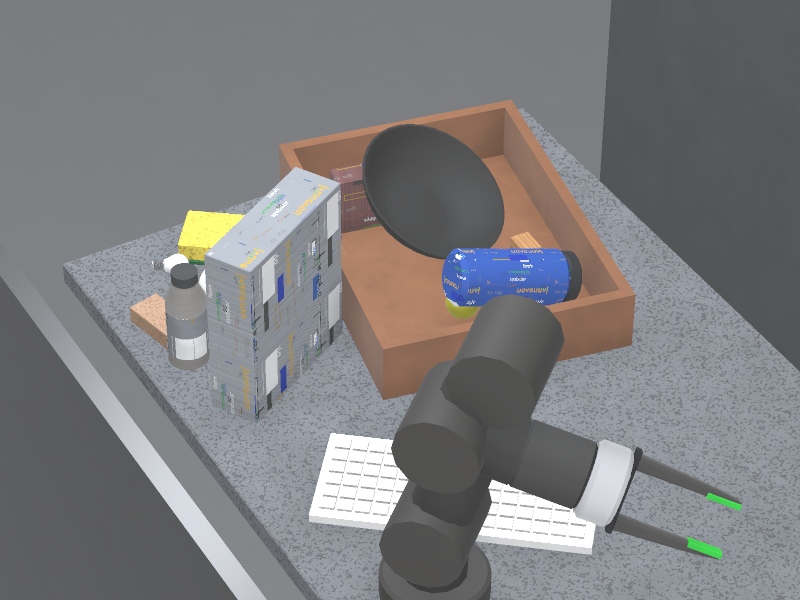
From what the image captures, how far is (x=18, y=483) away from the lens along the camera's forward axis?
2.640 metres

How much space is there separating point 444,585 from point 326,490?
0.755ft

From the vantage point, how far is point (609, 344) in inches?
120.50

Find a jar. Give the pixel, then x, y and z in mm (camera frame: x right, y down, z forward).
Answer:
(511, 275), at (126, -28, 3035)

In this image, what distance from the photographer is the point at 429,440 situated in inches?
99.28

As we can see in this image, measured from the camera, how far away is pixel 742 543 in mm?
2826

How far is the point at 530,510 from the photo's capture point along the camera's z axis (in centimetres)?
283.9

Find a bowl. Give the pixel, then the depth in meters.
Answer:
(431, 191), 3.199 meters

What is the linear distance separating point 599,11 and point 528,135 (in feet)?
5.507

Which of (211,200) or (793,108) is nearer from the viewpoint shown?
(793,108)

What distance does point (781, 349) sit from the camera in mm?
3329

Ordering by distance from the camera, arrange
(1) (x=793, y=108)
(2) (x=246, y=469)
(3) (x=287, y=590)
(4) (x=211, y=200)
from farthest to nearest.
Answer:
(4) (x=211, y=200) > (3) (x=287, y=590) > (1) (x=793, y=108) > (2) (x=246, y=469)

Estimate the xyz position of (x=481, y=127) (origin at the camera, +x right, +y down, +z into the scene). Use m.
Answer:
(0.101, -0.213, 3.311)

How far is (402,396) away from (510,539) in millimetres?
263

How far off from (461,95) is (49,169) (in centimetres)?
73.1

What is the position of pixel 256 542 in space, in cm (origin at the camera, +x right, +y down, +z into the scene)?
(-20.5, 34.6, 383.3)

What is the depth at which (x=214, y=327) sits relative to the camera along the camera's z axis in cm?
291.1

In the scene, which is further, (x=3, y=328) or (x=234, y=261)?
(x=234, y=261)

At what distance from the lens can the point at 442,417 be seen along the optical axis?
2514 millimetres
